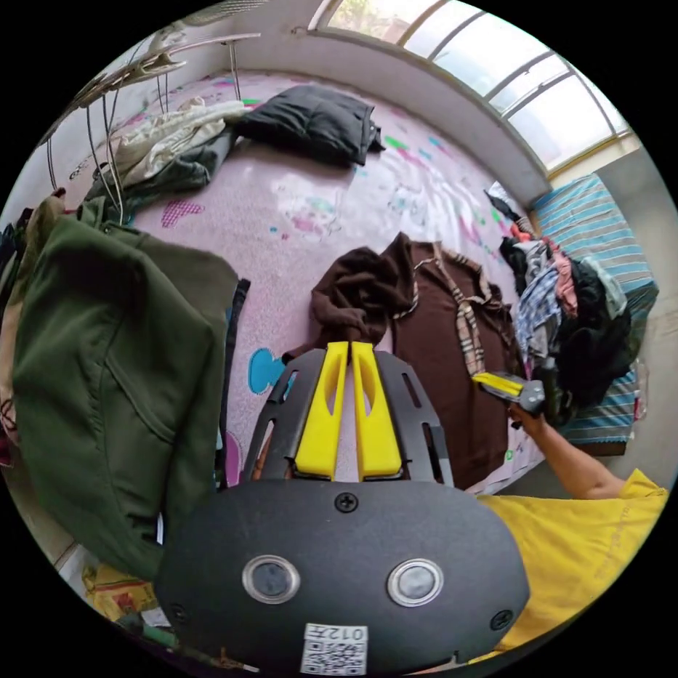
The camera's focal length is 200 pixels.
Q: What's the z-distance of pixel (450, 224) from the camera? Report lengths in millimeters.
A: Somewhere near 643 millimeters.
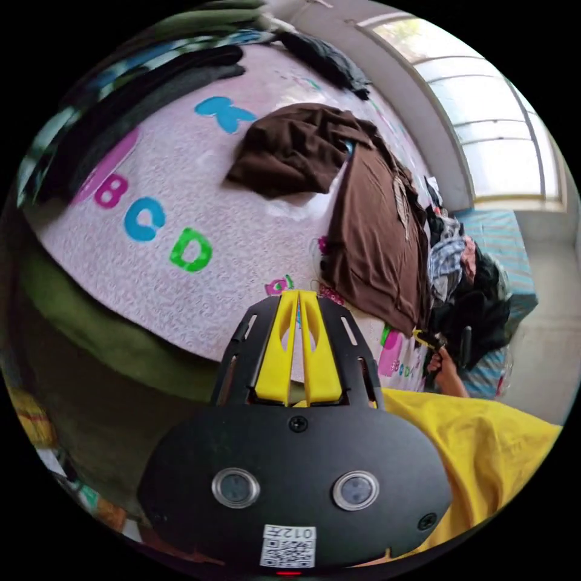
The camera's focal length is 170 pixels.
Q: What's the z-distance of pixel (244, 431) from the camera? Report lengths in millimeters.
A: Somewhere near 44 millimeters.
